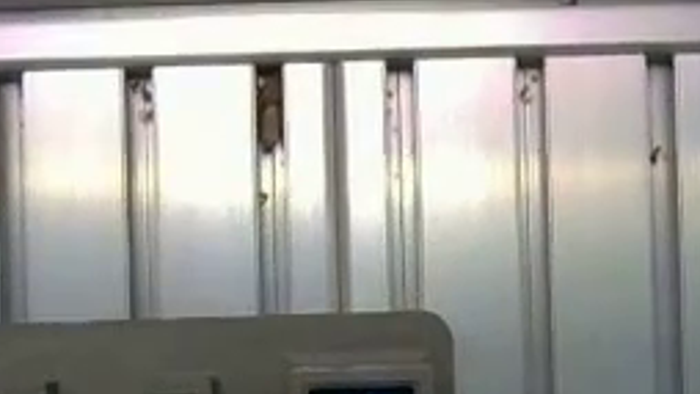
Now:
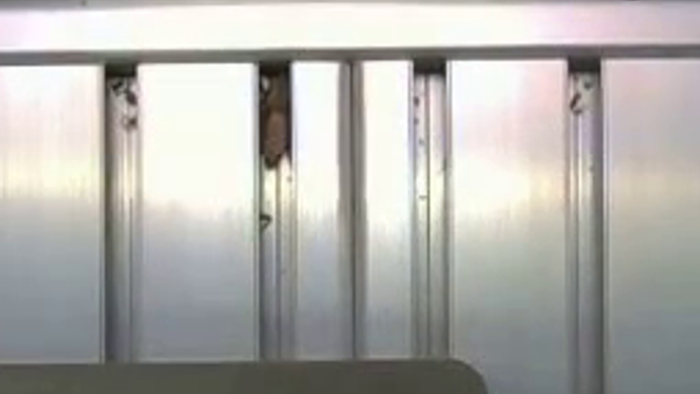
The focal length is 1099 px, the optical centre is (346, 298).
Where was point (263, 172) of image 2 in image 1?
[260, 157]
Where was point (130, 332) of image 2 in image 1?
[151, 295]
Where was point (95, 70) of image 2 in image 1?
[116, 73]
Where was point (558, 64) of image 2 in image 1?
[508, 62]
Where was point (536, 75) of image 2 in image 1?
[490, 71]
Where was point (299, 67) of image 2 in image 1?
[289, 67]
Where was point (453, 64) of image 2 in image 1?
[420, 63]
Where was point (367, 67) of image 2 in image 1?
[347, 66]
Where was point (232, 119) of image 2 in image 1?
[233, 113]
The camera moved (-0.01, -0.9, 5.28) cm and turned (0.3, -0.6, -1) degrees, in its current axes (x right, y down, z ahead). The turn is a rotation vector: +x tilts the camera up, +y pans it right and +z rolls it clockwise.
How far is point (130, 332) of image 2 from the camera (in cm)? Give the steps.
Same point in image 1: (151, 295)
Lens distortion: small
Corrected for the turn = (151, 295) rotated by (-0.3, 0.6, 1) degrees = (163, 297)
Parallax in y = 297 − 332 = -35 px
Pixels from centre = 297 − 298 = -1 px
Depth = (focal length × move down − pixels from centre × move ahead) ÷ parallax = (1099 × (-0.9) − (-1) × 5.28) ÷ (-35) = (-989.1 − (-5.28)) ÷ (-35) = -983.82 ÷ (-35) = 28.1 cm
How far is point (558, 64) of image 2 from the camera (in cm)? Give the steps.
Same point in image 1: (508, 62)
Lens distortion: small
Corrected for the turn = (508, 62) rotated by (-0.3, 0.6, 1) degrees = (524, 71)
Parallax in x = 524 − 558 = -34 px
Pixels from centre = 524 − 346 = 178 px
Depth = (focal length × move right − pixels from centre × move ahead) ÷ parallax = (1099 × (-0.01) − 178 × 5.28) ÷ (-34) = (-10.99 − 939.84) ÷ (-34) = -950.83 ÷ (-34) = 28.0 cm
